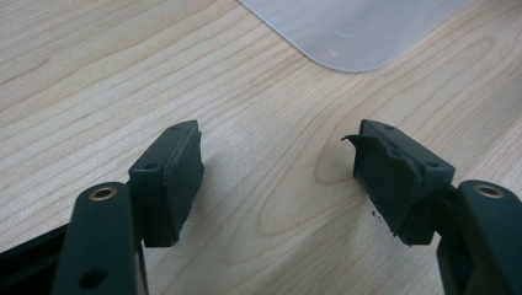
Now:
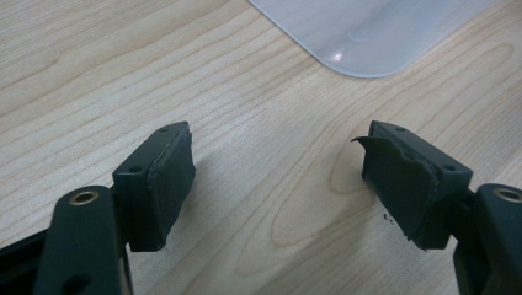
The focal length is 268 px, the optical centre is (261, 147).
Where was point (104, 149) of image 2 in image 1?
[94, 145]
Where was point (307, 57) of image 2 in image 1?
[294, 52]
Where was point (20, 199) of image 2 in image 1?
[11, 195]
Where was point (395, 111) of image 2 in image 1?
[380, 104]
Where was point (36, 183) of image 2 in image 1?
[27, 180]
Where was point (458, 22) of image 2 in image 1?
[441, 18]
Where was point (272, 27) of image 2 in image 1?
[260, 25]
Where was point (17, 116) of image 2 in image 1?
[9, 114]
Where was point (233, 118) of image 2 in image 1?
[221, 113]
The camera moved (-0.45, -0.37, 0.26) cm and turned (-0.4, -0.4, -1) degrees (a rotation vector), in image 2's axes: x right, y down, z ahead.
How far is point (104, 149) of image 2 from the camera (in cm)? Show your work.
In image 1: (94, 145)
Lens distortion: small
Corrected for the turn = (94, 145) rotated by (0.4, 0.4, 1) degrees = (97, 140)
Shift in y = 140 - 149 = -9 px, too small to triangulate
Depth by eye ≈ 11.2 cm
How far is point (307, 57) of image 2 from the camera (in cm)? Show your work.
In image 1: (294, 52)
Lens distortion: small
Corrected for the turn = (294, 52) rotated by (0.4, 0.4, 1) degrees = (298, 50)
Shift in x = 298 - 307 = -9 px, too small to triangulate
Depth by eye ≈ 13.4 cm
